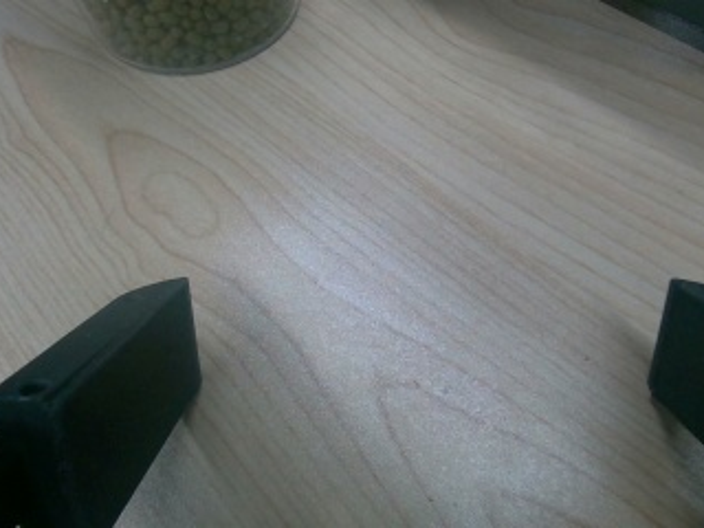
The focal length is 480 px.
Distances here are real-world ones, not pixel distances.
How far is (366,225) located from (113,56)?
8.3 centimetres

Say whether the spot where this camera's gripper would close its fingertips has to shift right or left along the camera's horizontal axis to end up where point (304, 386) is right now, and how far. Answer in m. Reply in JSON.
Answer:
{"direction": "left", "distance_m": 0.023}

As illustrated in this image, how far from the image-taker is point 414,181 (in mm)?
101

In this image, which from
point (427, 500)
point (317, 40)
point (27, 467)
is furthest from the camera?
point (317, 40)

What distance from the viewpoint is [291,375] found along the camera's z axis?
0.274ft

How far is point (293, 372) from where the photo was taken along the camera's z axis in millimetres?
84

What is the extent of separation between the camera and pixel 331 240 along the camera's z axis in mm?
96

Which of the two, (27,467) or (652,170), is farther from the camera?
(652,170)

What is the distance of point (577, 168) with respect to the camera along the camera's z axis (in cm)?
10.1

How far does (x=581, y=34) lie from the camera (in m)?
0.12

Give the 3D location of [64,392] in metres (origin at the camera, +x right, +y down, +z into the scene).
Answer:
(-0.029, 0.013, 0.050)

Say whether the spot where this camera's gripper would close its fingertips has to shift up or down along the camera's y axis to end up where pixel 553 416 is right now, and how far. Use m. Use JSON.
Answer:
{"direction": "down", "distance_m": 0.019}

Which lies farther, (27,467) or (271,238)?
(271,238)

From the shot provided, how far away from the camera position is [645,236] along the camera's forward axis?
0.09 metres

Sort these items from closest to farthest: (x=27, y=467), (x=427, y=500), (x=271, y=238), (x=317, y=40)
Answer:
(x=27, y=467) → (x=427, y=500) → (x=271, y=238) → (x=317, y=40)

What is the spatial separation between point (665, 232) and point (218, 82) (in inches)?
4.16

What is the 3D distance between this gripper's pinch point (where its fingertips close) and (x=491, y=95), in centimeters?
5.0

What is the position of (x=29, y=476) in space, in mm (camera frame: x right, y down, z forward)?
(-32, 21, 49)

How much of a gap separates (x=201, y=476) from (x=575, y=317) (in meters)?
0.07

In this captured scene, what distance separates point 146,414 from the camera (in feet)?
0.21

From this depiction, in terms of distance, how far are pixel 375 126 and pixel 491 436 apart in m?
0.07

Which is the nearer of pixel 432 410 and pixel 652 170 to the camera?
pixel 432 410

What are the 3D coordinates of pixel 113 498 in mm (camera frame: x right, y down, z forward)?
(-28, 27, 57)

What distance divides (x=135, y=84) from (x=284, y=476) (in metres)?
0.10

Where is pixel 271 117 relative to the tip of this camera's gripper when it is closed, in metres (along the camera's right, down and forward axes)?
(-0.034, -0.040, 0.000)

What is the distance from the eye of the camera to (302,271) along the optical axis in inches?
3.66

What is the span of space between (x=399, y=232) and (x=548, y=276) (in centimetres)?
3.0
